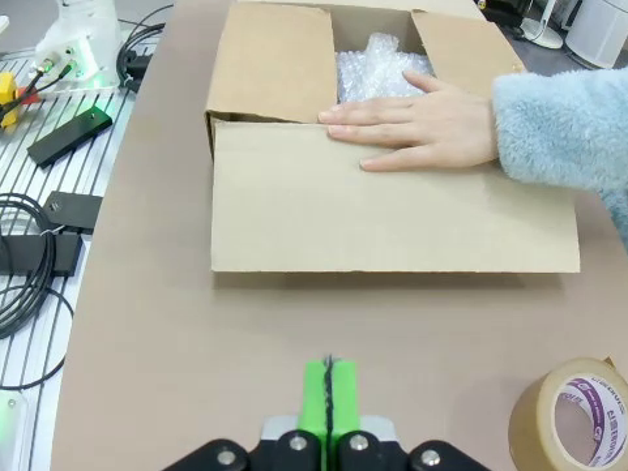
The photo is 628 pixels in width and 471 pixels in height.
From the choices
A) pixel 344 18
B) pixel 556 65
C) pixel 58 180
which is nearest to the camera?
pixel 344 18

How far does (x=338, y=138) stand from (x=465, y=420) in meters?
0.255

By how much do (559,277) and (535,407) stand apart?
185mm

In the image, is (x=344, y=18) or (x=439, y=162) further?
(x=344, y=18)

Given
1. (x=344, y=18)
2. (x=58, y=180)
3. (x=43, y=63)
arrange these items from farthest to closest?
(x=43, y=63) > (x=58, y=180) > (x=344, y=18)

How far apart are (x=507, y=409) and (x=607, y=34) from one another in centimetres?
314.5

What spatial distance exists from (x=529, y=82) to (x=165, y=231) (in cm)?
35.6

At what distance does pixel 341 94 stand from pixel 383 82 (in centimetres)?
5.0

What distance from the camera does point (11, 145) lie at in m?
0.705

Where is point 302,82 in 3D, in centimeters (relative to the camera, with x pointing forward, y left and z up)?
(42.9, 1.1, 14.6)

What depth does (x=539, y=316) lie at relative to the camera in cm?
41.2

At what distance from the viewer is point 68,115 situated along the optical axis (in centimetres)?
75.7

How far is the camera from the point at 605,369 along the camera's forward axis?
0.325 m

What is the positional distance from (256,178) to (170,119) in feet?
0.765

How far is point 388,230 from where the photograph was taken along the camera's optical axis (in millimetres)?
367

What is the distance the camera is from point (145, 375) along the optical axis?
0.346m

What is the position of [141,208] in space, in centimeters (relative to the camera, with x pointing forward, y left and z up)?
(45.0, 17.4, 2.9)

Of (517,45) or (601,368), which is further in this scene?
(517,45)

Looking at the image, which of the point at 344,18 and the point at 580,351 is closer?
the point at 580,351

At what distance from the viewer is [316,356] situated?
14.57 inches

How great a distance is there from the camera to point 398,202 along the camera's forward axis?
37.3cm

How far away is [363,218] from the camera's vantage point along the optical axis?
1.207 feet

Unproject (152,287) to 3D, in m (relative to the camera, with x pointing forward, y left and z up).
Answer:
(0.396, 0.144, -0.046)
